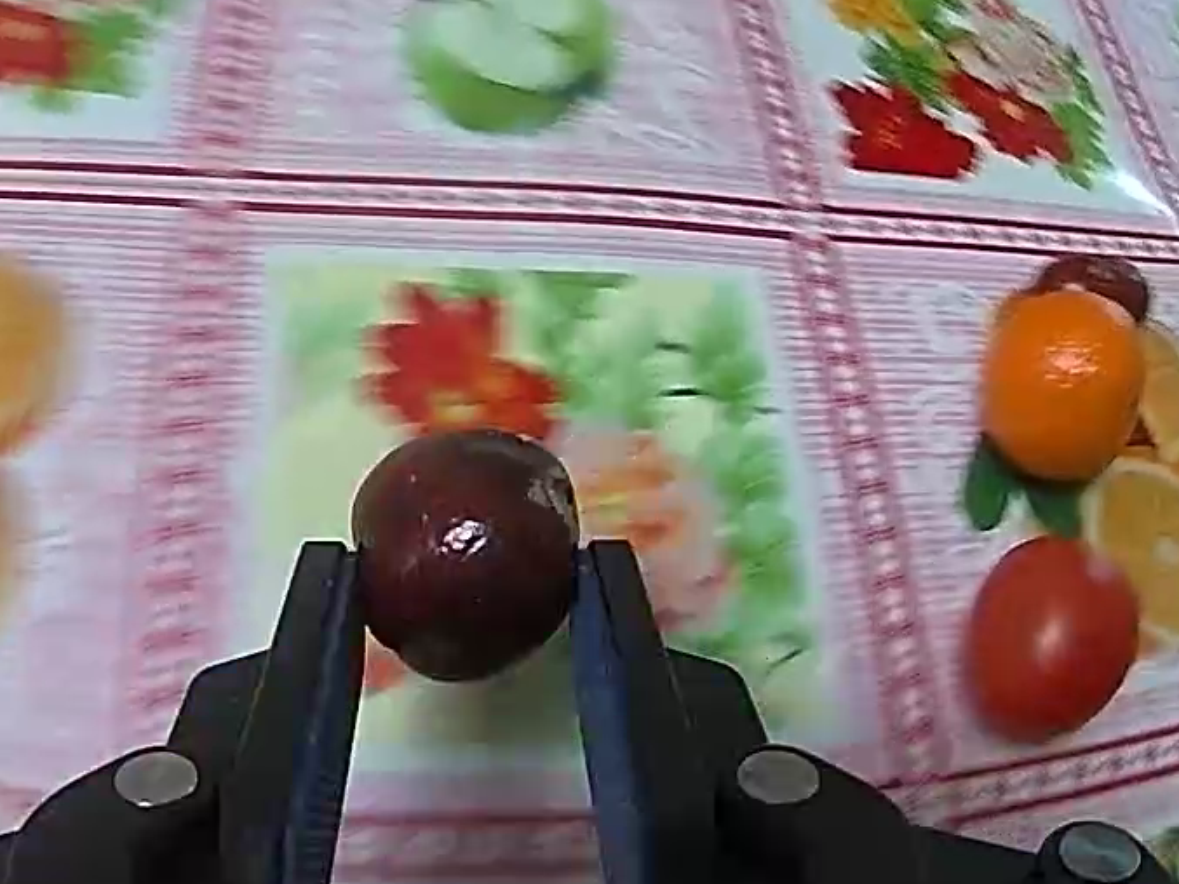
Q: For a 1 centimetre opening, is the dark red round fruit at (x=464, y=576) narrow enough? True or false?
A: false
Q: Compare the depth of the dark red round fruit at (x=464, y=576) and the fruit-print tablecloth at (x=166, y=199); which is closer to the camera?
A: the dark red round fruit
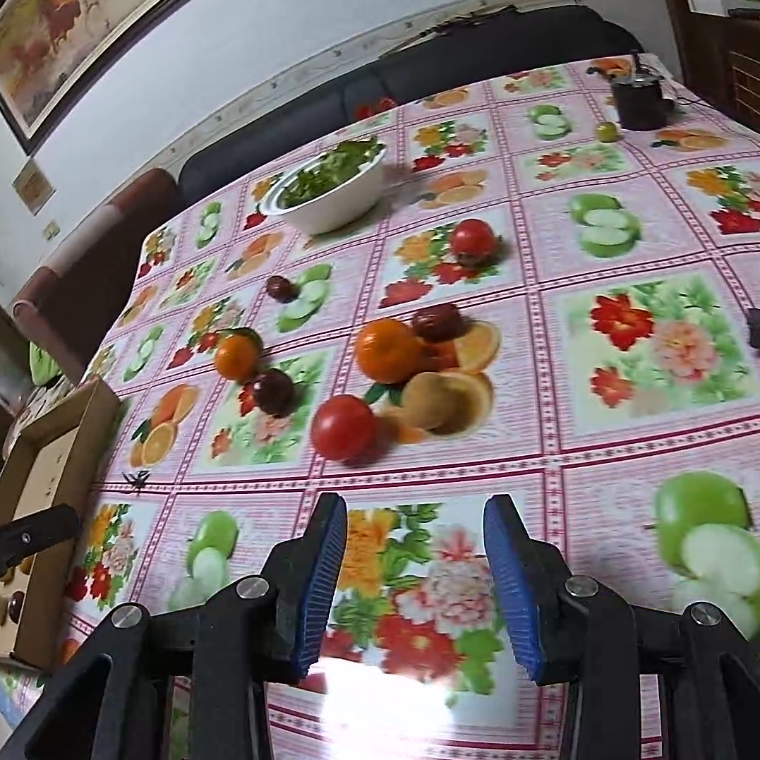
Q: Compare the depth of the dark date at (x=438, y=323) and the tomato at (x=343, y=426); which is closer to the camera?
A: the tomato
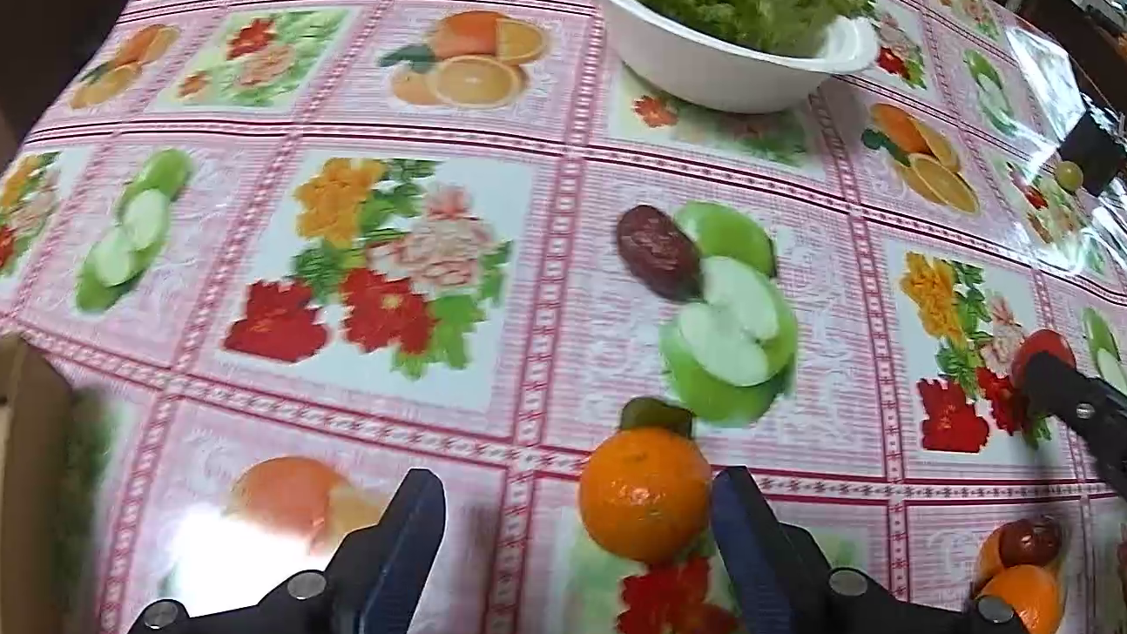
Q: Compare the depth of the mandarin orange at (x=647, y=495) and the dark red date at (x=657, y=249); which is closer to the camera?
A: the mandarin orange
